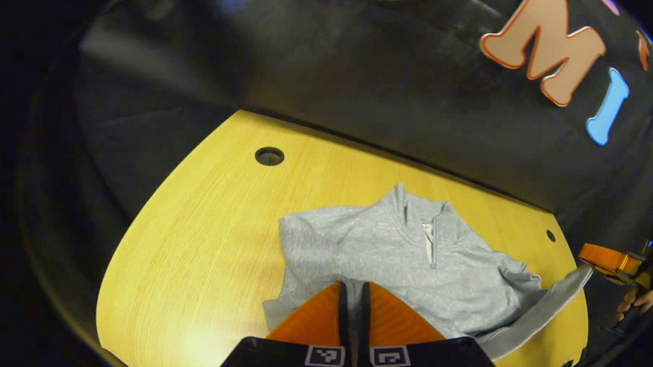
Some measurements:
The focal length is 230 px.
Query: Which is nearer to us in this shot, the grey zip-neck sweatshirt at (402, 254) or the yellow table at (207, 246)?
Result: yellow table
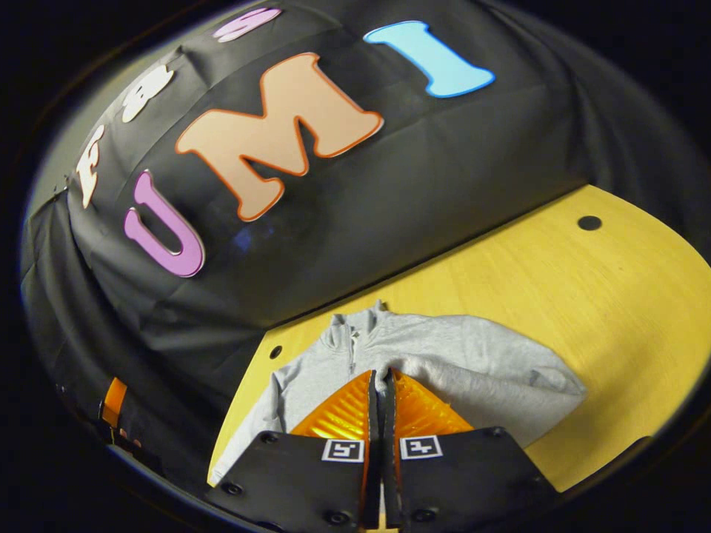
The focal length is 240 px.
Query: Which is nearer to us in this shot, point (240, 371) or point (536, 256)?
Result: point (536, 256)
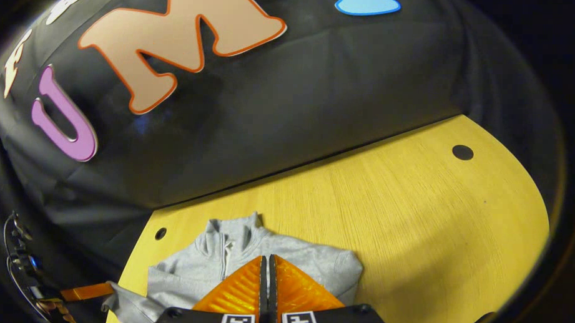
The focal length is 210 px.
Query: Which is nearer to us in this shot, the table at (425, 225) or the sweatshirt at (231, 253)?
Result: table
